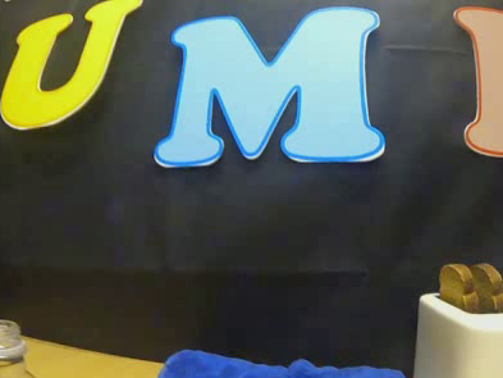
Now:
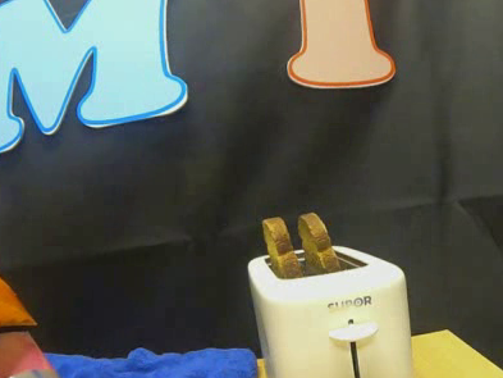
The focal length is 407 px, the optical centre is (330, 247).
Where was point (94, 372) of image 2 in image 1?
[262, 375]
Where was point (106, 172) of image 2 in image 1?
[299, 202]
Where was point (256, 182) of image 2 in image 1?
[427, 229]
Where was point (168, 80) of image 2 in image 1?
[368, 130]
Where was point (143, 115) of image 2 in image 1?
[344, 159]
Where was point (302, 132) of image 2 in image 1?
[468, 190]
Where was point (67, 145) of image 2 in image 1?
[265, 171]
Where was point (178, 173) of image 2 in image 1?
[367, 213]
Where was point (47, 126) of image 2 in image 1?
[250, 151]
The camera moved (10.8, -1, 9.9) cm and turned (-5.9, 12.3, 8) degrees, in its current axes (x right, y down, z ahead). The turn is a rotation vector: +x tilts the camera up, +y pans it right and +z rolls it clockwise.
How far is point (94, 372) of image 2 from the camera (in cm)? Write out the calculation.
In image 1: (262, 375)
Lens distortion: too large to triangulate
Estimated depth ~ 42.5 cm
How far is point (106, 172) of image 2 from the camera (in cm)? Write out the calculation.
In image 1: (299, 202)
Lens distortion: too large to triangulate
Estimated depth ~ 46.0 cm
